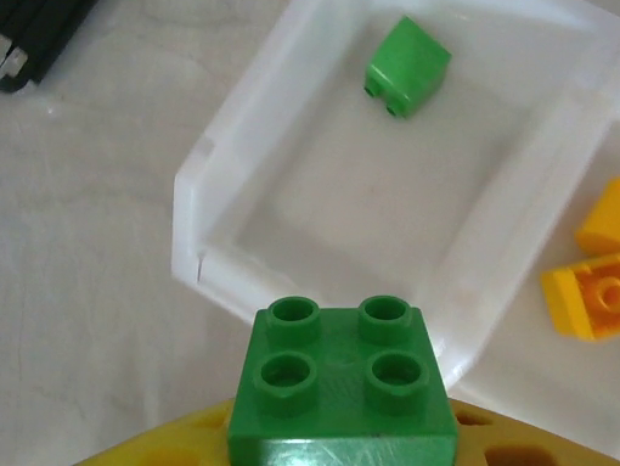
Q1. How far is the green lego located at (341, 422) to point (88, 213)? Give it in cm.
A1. approx 25.3 cm

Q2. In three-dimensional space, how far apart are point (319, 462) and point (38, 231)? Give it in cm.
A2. Just about 26.9 cm.

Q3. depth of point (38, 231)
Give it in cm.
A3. Point (38, 231) sits about 27.7 cm away.

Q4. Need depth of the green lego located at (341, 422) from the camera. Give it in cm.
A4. About 6.1 cm.

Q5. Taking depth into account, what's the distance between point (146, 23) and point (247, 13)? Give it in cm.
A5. Looks like 6.0 cm.

